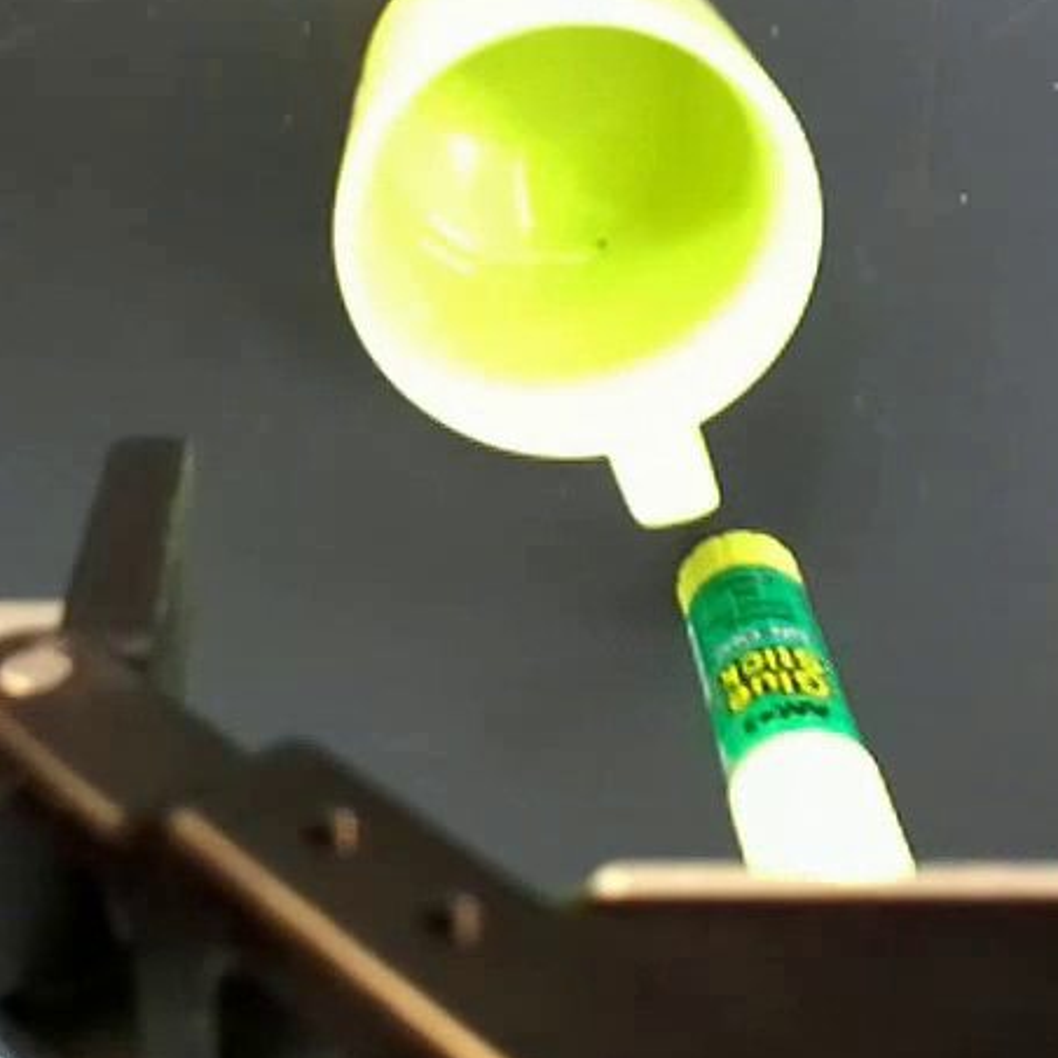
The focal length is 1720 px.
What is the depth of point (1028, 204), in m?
0.394
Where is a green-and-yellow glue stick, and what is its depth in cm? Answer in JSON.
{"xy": [778, 665], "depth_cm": 37.3}
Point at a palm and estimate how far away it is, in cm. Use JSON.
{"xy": [897, 981], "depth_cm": 8.9}
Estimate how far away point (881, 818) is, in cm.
33.4
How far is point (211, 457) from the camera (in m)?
0.428
